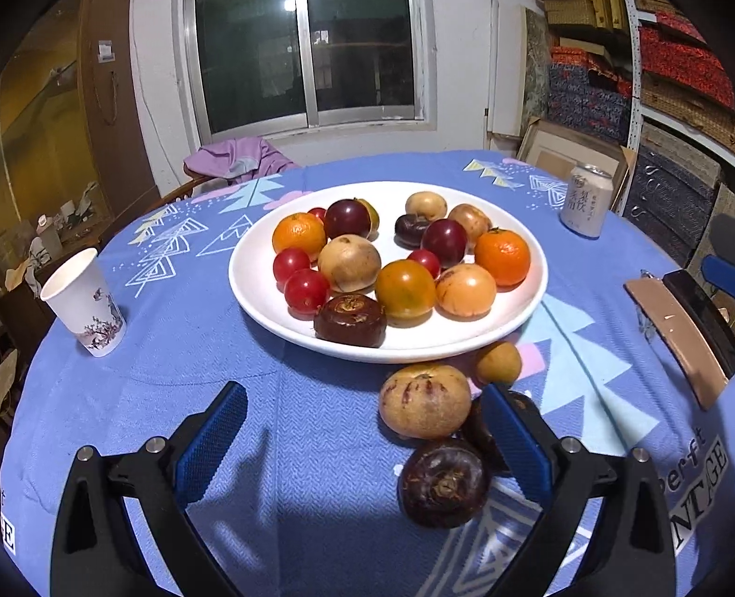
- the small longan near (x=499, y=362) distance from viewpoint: 0.14 metres
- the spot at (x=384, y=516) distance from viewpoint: 0.11 metres
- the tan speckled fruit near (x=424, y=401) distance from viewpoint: 0.11 metres
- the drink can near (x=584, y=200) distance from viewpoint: 0.27 metres
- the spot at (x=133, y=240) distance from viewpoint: 0.36 metres
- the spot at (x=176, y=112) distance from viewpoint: 0.86 metres
